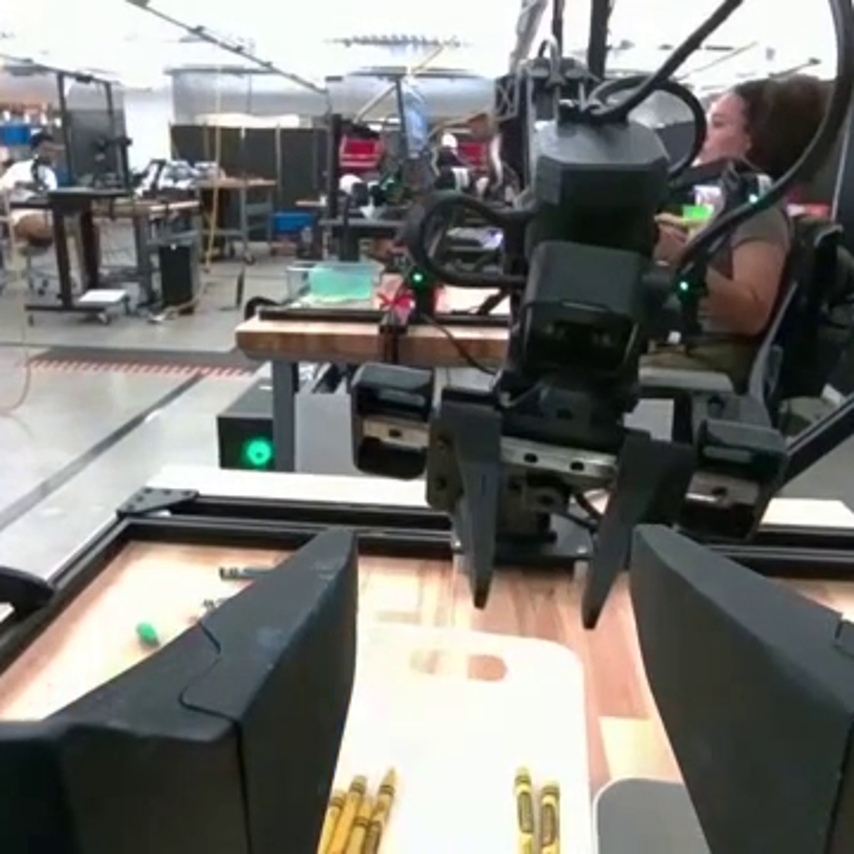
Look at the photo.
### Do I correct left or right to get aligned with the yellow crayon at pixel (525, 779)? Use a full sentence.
From the hand's current position, the yellow crayon at pixel (525, 779) is to the right.

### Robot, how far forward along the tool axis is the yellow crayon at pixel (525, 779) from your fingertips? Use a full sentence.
Along the gripper's pointing direction, the yellow crayon at pixel (525, 779) lies ahead of the fingertips by 0.250 metres.

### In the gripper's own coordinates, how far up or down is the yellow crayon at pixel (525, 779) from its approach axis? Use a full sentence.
For the arm to point straight at the yellow crayon at pixel (525, 779), its up/down shift in the gripper's own frame is 0.282 metres down.

